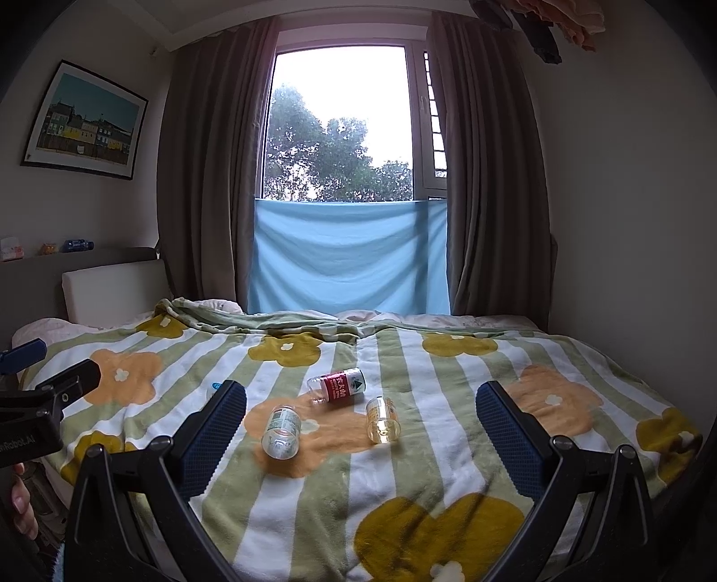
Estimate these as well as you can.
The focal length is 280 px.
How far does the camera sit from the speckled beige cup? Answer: not found
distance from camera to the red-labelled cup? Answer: around 22 inches
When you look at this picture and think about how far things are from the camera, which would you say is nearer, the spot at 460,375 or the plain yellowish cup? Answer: the plain yellowish cup
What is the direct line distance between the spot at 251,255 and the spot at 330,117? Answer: around 36 inches
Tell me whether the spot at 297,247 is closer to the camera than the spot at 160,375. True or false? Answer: false
